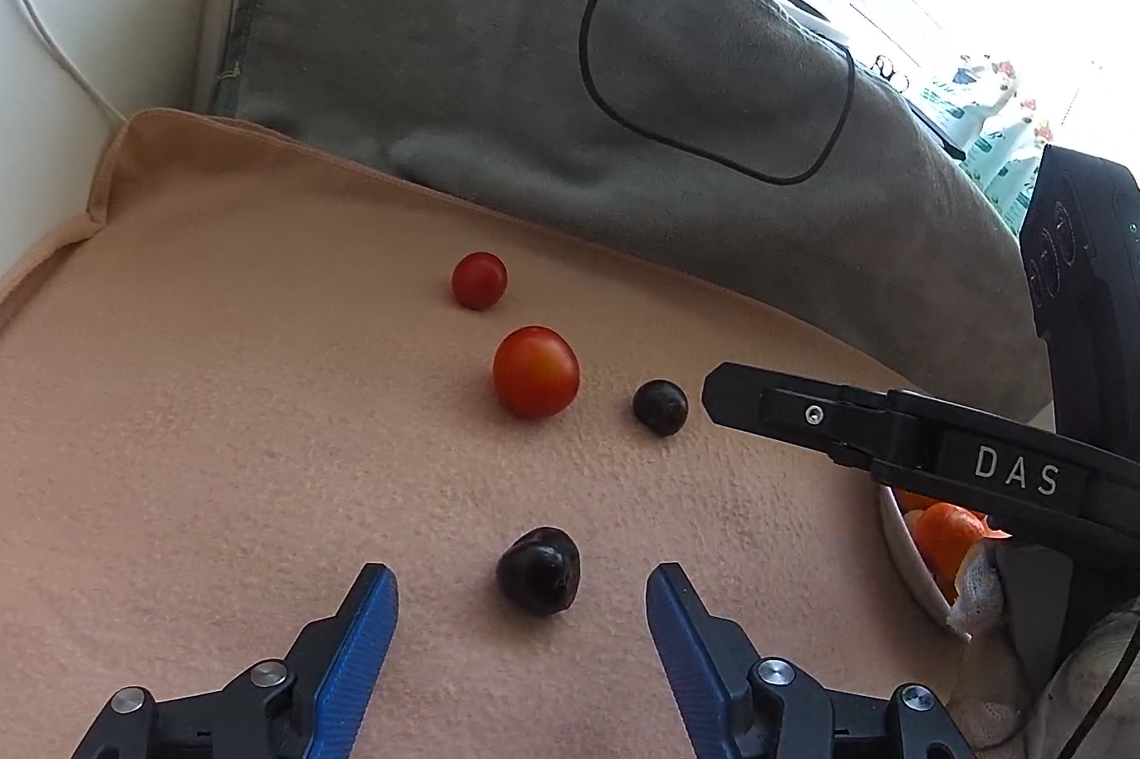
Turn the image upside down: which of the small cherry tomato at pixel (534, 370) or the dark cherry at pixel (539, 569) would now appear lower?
the small cherry tomato
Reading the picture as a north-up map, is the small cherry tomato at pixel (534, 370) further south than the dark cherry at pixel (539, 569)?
no
